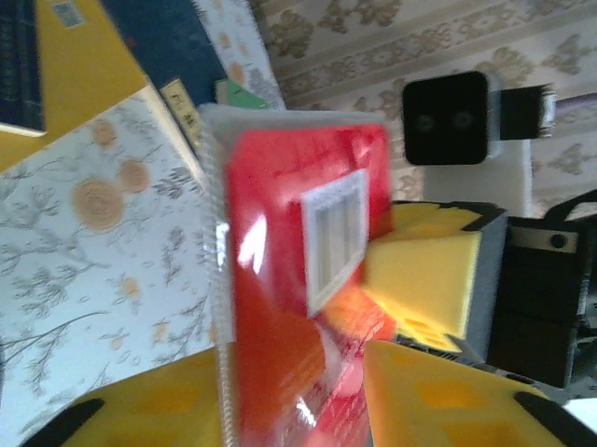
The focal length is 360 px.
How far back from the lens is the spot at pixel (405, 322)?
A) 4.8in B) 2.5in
A
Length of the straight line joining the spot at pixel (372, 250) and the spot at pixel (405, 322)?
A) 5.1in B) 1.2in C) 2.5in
B
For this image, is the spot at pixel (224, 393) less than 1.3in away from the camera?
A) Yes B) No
B
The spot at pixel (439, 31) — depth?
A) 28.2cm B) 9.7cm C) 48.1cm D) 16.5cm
C
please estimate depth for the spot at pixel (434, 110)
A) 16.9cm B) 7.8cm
A
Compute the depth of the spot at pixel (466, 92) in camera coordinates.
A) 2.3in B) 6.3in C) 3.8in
B
